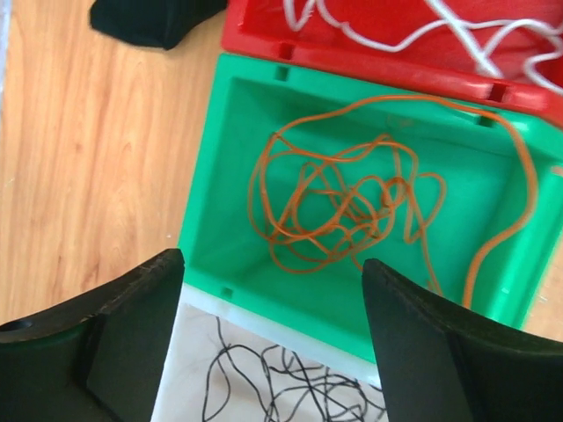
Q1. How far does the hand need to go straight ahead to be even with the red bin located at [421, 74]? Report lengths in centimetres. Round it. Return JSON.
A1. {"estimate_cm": 6}

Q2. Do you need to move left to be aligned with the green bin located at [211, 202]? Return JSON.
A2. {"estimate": true}

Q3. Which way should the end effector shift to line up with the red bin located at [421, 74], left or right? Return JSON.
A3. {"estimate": "right"}

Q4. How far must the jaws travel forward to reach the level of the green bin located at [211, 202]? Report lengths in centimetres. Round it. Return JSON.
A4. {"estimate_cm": 5}

